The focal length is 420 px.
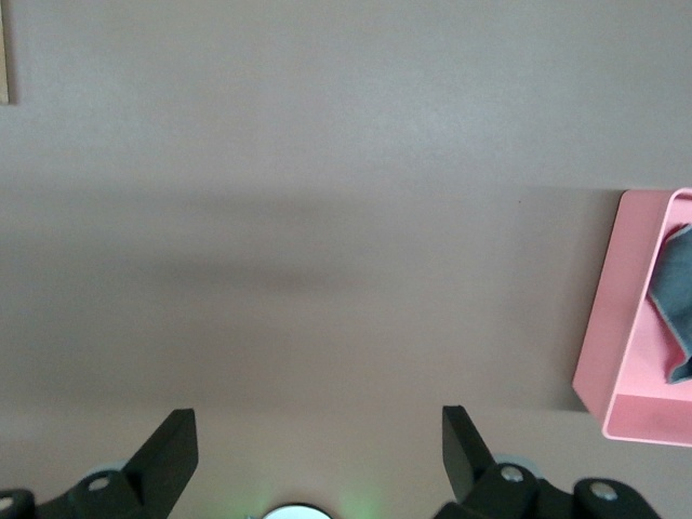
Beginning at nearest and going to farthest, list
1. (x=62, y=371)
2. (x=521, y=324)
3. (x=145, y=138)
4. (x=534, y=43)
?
(x=534, y=43) < (x=145, y=138) < (x=521, y=324) < (x=62, y=371)

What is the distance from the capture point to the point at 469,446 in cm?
11.9

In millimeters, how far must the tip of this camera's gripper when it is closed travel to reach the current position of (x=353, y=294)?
437

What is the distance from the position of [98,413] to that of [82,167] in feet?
1.272

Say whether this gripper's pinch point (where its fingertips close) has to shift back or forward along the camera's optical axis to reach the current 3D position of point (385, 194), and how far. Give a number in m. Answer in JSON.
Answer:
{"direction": "forward", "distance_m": 0.399}

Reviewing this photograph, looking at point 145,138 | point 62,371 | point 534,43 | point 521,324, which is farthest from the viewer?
point 62,371

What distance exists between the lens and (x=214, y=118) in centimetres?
54.5

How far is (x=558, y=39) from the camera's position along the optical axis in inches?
20.02

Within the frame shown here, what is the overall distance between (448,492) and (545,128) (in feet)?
1.895

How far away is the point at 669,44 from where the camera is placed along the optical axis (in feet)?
1.662

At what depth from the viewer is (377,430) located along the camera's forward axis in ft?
2.151

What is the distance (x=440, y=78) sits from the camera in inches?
20.63

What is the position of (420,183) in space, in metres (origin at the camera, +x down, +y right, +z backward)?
(-0.104, 0.095, -0.558)

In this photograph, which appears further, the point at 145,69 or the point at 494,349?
the point at 494,349

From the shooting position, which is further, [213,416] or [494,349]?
[213,416]

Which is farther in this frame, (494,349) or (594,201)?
(494,349)

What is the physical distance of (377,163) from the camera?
553 mm

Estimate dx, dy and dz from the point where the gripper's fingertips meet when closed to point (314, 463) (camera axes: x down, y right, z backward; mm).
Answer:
(268, -45, -511)

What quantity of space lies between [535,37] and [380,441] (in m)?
0.608

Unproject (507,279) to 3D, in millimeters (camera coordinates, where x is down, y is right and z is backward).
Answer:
(26, 224, -587)

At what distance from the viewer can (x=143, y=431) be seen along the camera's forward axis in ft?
2.202

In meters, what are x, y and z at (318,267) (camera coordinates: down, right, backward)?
(0.009, -0.043, -0.592)

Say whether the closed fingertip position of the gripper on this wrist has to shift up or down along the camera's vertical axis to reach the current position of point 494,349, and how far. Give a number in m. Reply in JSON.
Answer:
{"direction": "down", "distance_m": 0.071}

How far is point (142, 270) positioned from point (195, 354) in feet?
0.479

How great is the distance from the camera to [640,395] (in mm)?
618

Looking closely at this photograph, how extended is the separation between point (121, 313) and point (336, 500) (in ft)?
1.502
